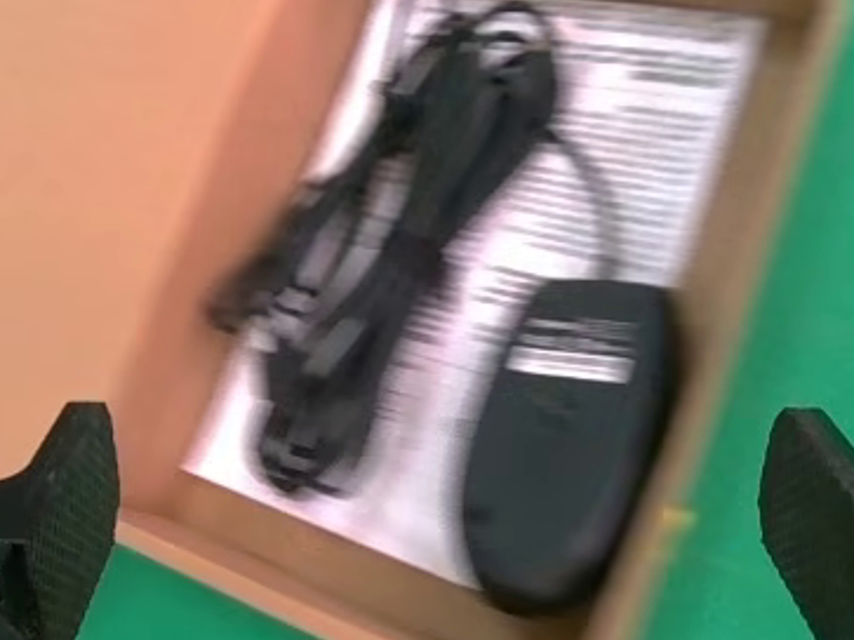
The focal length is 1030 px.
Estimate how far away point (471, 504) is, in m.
0.295
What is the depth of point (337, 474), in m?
0.337
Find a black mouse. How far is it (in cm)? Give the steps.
Position in the image: (565, 434)
Edges: (503, 607), (624, 283)
Apparent size = sqrt((624 - 503)^2 + (607 - 283)^2) = 346 px
Physical size ≈ 9.9 cm
Depth = focal length * physical size / apparent size = 1030 * 9.9 / 346 = 29.5 cm
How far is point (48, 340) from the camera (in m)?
0.372
